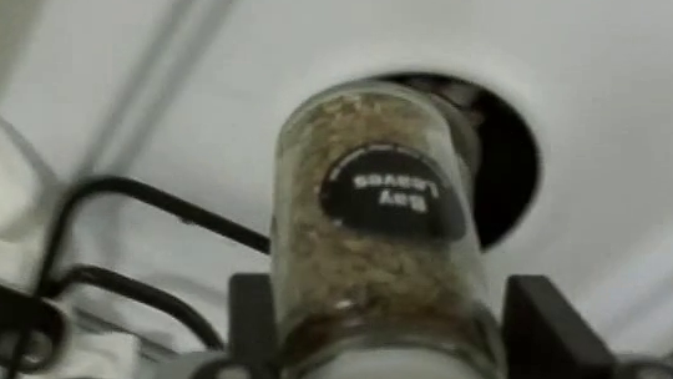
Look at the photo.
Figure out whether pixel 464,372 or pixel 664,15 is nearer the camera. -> Pixel 464,372
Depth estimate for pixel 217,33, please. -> About 33.2 centimetres
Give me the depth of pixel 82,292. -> About 38.4 centimetres
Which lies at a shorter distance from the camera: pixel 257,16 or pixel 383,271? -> Pixel 383,271
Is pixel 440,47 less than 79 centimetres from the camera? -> Yes
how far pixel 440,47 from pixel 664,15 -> About 7.5 centimetres
